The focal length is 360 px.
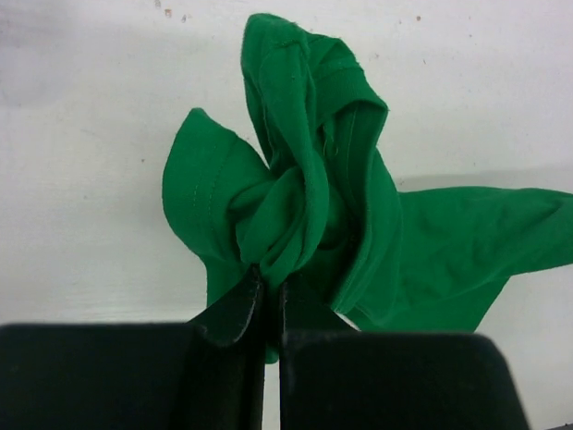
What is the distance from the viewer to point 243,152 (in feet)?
0.487

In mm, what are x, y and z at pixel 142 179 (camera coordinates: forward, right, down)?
(314, -125, -30)

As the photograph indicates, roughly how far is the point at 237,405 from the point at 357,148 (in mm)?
111

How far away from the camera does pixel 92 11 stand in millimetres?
302

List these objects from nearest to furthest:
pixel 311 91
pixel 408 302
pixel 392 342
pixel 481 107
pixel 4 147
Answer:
pixel 392 342 < pixel 311 91 < pixel 4 147 < pixel 408 302 < pixel 481 107

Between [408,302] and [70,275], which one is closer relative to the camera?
[70,275]

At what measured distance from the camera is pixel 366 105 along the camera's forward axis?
0.485ft

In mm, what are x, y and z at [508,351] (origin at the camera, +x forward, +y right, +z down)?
(429, 272, 167)

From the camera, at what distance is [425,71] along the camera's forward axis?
39.4 centimetres

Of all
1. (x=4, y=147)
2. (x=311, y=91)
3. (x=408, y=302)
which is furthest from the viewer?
(x=408, y=302)

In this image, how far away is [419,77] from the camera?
0.391m

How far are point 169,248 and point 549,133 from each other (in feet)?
1.549

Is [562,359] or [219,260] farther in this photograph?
[562,359]

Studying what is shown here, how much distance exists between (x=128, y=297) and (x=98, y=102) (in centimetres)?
16.7

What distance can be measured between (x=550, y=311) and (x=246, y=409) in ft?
1.722

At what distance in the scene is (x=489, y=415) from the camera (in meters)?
0.029

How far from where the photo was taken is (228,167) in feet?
0.476

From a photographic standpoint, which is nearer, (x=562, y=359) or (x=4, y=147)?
(x=4, y=147)

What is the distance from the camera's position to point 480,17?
414 millimetres

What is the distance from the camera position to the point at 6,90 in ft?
0.939

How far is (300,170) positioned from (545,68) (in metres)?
0.479

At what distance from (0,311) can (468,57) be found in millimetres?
521

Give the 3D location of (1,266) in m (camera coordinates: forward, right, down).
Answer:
(0.285, -0.225, 0.041)
